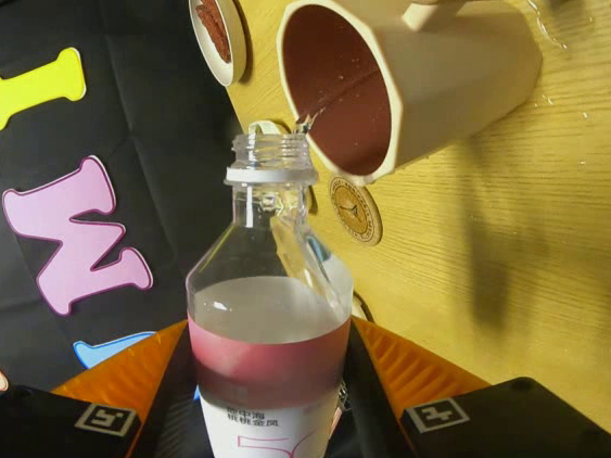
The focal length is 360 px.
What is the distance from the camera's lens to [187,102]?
2.373 ft

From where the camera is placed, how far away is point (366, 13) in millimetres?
73

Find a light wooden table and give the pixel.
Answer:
(602, 208)

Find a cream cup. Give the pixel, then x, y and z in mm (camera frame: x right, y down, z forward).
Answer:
(428,67), at (33, -46, 79)

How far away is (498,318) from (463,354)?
0.084m

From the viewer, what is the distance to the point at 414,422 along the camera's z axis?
0.074m

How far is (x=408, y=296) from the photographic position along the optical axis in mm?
354

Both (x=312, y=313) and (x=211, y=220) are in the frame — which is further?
(x=211, y=220)

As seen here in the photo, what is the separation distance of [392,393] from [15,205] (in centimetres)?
87.4

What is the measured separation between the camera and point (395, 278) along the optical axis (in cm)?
36.3

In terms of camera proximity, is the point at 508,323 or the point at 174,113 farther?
the point at 174,113

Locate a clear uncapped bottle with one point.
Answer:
(267, 317)

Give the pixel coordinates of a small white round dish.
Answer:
(218,30)

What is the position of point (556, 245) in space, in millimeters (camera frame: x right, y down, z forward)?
(146, 18, 171)

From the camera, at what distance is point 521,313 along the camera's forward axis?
21.6 centimetres

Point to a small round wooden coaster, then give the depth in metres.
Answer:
[355,211], 0.373 metres

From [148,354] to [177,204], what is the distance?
662 millimetres

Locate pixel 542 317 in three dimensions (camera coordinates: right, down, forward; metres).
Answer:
(0.161, 0.076, 0.197)

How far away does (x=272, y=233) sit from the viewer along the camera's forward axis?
11.8cm

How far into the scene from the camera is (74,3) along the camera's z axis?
24.13 inches

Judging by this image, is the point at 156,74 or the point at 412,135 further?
the point at 156,74

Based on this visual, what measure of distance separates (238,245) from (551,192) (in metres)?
0.164
